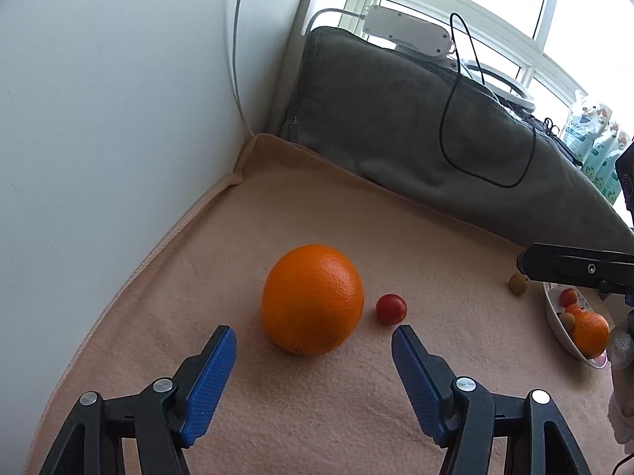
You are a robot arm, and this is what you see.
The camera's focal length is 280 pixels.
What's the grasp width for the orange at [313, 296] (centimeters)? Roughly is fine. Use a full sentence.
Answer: The width of the orange at [313, 296] is 6 cm.
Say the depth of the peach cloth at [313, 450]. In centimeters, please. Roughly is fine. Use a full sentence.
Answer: The camera sees the peach cloth at [313, 450] at a depth of 12 cm.
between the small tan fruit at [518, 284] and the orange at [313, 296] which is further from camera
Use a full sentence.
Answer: Of the small tan fruit at [518, 284] and the orange at [313, 296], the more remote from the camera is the small tan fruit.
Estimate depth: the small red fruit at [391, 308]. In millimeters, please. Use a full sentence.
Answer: From the viewpoint of this photo, the small red fruit at [391, 308] is 199 mm away.
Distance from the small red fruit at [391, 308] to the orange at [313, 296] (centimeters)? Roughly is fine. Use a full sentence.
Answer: The vector from the orange at [313, 296] to the small red fruit at [391, 308] has a length of 8 cm.
